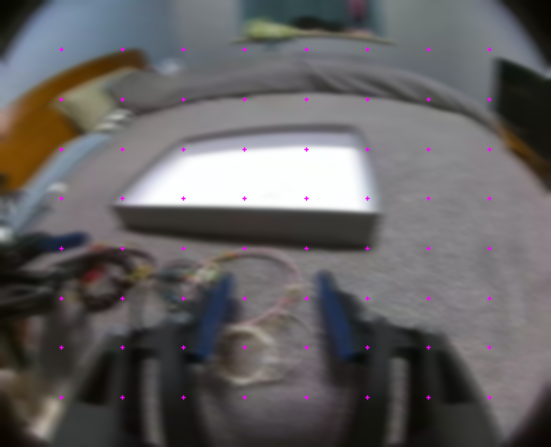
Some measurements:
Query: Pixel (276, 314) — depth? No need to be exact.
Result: 13 centimetres
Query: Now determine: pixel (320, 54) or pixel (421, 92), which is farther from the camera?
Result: pixel (320, 54)
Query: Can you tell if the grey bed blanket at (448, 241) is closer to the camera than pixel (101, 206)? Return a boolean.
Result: true
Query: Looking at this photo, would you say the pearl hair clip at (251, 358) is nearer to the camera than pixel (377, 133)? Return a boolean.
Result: true
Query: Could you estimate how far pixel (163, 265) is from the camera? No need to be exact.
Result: 17 centimetres
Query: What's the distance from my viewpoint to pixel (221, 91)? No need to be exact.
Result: 67 centimetres
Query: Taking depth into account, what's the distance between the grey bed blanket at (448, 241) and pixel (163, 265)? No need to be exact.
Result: 26 centimetres
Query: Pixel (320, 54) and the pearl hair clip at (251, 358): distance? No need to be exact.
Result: 136 centimetres
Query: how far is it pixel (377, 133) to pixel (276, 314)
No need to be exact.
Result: 35 centimetres
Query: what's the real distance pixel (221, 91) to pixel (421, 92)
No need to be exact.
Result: 72 centimetres
